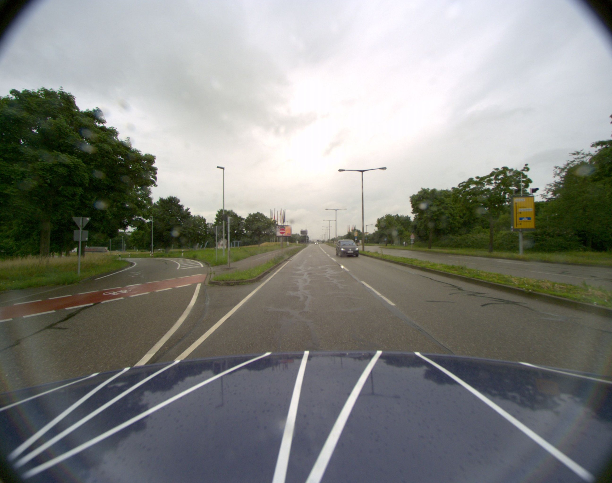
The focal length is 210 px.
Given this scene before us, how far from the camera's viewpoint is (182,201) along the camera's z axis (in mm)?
56717

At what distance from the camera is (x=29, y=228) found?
16251mm

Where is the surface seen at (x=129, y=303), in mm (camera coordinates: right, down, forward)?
(-5510, 1849, 6672)

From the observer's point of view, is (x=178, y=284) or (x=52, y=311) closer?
(x=52, y=311)

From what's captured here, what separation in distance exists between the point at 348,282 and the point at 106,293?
374 inches

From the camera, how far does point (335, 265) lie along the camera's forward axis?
1433cm

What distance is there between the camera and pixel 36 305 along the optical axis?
7.10m

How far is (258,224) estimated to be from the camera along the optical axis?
237 feet

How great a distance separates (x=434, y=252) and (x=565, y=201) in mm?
13772

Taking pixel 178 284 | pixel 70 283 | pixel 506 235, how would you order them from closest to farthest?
pixel 178 284, pixel 70 283, pixel 506 235

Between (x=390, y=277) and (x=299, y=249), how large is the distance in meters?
29.5

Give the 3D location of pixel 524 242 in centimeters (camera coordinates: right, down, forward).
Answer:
(2584, -22, 2552)

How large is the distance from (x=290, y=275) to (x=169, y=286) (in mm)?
5311

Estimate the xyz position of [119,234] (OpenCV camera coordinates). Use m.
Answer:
(-24.28, -1.27, 27.77)

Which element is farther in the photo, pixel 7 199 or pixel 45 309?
pixel 7 199

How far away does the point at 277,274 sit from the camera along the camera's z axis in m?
11.6

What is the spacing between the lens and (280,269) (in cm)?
1311

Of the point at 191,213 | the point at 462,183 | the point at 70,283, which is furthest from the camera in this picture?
the point at 191,213

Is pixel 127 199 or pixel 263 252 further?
pixel 263 252

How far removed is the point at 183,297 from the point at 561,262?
2350 centimetres

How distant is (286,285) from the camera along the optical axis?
27.4ft

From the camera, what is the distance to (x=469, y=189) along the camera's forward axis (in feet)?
80.2

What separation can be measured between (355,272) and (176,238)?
2367 inches
